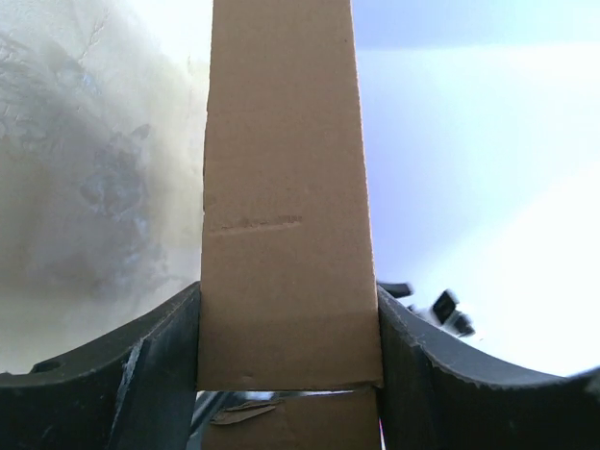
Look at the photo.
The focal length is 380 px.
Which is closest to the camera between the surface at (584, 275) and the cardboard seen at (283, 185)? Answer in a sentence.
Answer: The cardboard seen at (283, 185) sits closer.
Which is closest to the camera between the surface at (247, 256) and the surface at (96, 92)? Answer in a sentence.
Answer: The surface at (247, 256) sits closer.
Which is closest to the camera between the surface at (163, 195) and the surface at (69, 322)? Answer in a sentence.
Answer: The surface at (69, 322) sits closer.
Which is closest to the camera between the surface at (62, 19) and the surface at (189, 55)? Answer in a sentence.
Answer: The surface at (62, 19) sits closer.
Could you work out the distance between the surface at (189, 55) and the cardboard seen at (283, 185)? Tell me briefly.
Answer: Just about 398mm.
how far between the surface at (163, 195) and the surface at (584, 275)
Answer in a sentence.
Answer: That's roughly 899mm.
